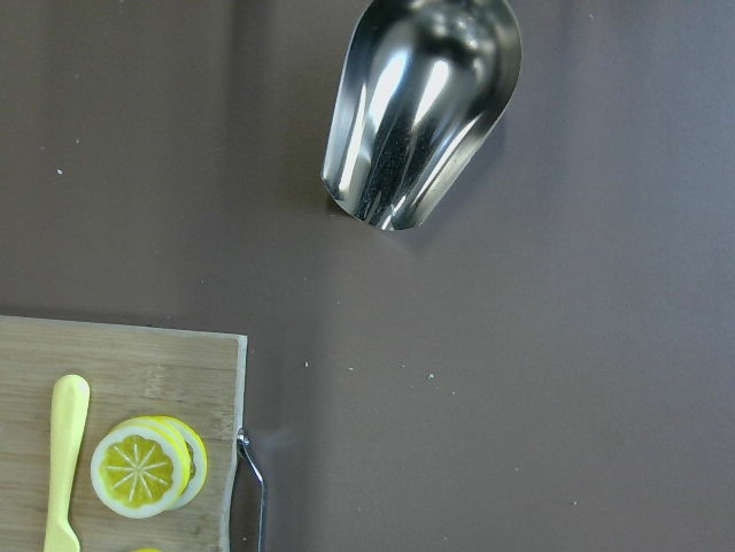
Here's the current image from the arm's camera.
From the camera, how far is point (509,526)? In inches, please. 13.6 inches
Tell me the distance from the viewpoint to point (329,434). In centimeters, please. 34.9 centimeters
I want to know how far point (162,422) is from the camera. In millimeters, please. 328 millimeters
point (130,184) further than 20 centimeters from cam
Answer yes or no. Yes
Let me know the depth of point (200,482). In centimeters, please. 33.3 centimeters
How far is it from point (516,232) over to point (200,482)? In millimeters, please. 254 millimeters
